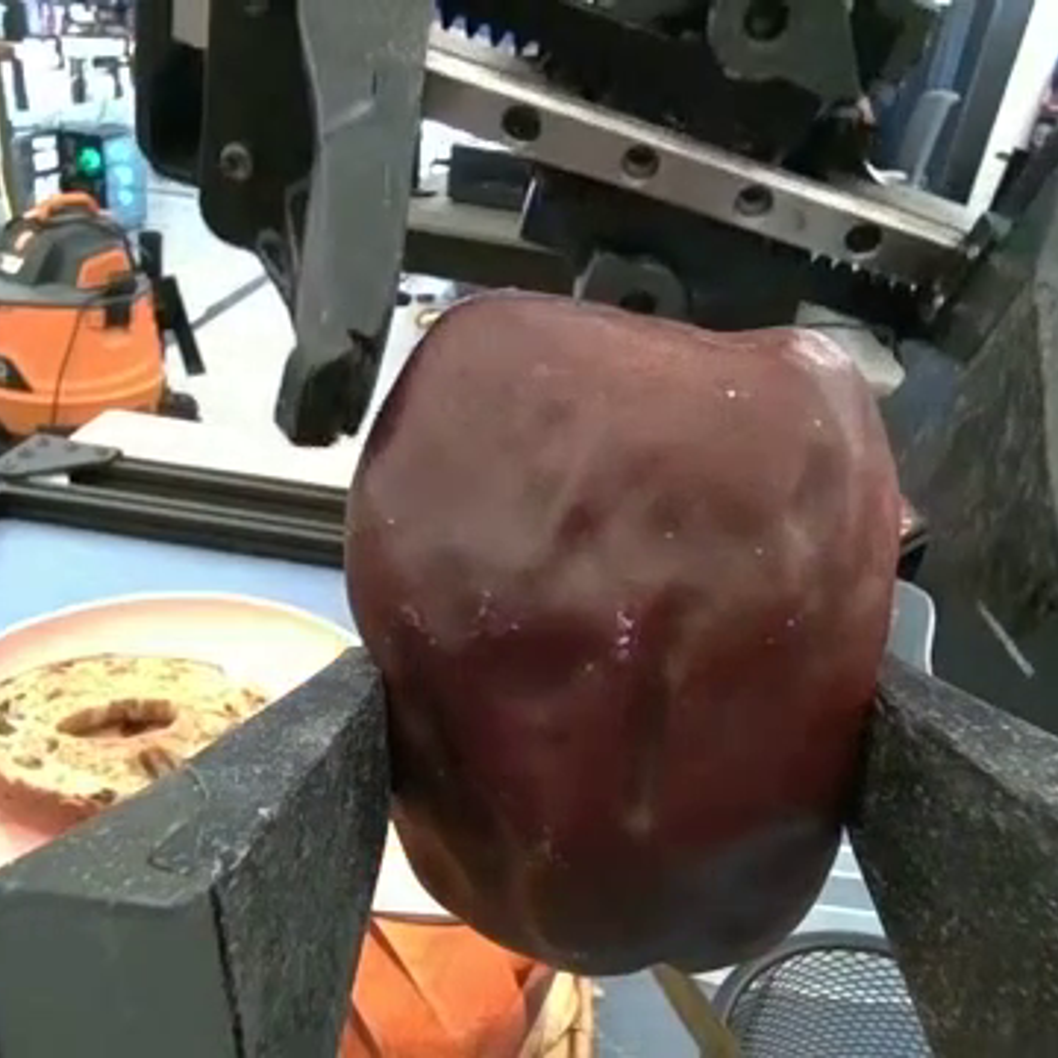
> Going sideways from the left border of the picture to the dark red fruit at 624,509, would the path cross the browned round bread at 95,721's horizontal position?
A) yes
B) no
A
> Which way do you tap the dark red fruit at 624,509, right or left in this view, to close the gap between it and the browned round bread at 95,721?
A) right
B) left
B
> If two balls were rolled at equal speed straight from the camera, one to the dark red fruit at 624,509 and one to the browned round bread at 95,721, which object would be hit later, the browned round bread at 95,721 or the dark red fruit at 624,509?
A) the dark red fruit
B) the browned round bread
B
